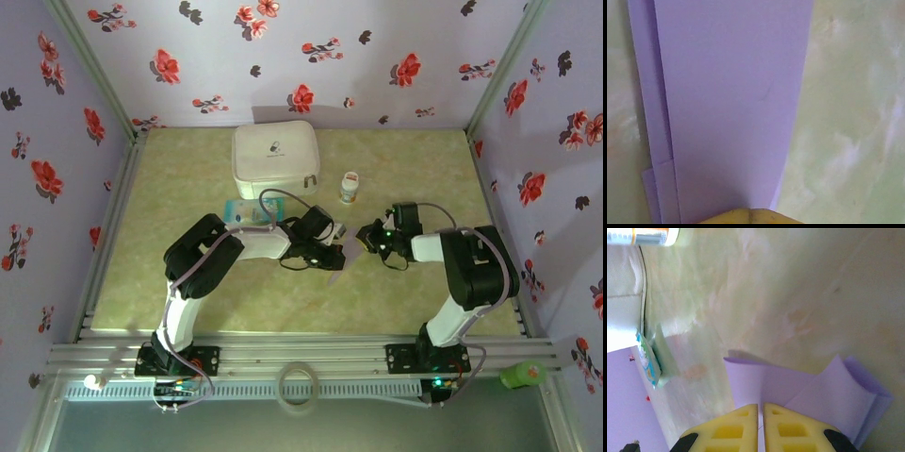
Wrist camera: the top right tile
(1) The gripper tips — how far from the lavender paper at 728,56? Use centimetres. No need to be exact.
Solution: 4 centimetres.
